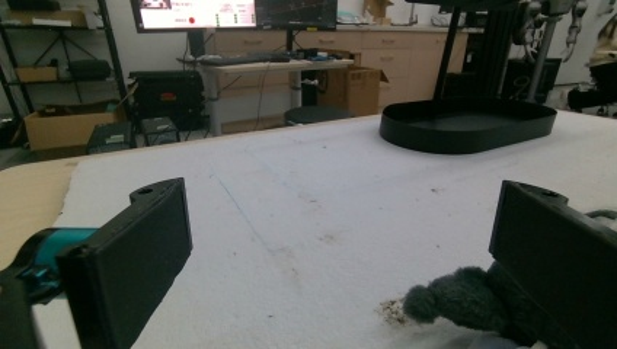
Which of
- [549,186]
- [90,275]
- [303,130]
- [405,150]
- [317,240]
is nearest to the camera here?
[90,275]

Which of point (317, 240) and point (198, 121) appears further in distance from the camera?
point (198, 121)

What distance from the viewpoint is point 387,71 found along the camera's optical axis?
2795mm

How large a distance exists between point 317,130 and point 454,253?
30.6 cm

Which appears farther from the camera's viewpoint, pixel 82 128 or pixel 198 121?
pixel 198 121

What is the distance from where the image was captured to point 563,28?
10.752 ft

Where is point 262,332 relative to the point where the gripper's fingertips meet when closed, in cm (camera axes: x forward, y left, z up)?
(4.3, 3.3, -7.1)

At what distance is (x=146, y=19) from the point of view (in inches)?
55.94

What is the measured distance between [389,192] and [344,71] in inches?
82.52

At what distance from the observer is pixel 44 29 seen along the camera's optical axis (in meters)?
2.393

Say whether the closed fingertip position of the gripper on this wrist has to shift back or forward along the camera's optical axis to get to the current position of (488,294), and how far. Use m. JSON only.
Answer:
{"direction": "forward", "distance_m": 0.023}

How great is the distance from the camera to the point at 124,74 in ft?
8.823

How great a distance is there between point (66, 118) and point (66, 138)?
13.3cm

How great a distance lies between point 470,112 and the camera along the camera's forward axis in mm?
577

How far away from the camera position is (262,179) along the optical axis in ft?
1.049

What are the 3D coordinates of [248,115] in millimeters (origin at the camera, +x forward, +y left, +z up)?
(2012, 386, 376)

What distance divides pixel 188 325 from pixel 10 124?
3.084 metres

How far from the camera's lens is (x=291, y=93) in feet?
6.935

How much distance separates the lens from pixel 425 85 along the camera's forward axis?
3.057 meters

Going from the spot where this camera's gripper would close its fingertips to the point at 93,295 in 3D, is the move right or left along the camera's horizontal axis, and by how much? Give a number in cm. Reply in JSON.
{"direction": "left", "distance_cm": 4.7}

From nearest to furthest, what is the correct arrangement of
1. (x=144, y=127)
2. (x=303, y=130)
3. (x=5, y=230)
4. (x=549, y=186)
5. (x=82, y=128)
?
(x=5, y=230) < (x=549, y=186) < (x=303, y=130) < (x=144, y=127) < (x=82, y=128)

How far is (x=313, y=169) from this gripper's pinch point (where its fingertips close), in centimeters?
23.0

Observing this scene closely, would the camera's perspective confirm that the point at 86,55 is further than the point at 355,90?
Yes

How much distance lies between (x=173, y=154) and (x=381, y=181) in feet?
0.812

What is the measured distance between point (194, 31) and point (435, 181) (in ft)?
5.250

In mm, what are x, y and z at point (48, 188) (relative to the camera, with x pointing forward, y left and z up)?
(320, 266, -14)

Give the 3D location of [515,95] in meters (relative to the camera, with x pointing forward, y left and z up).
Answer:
(3.065, -2.024, 0.777)
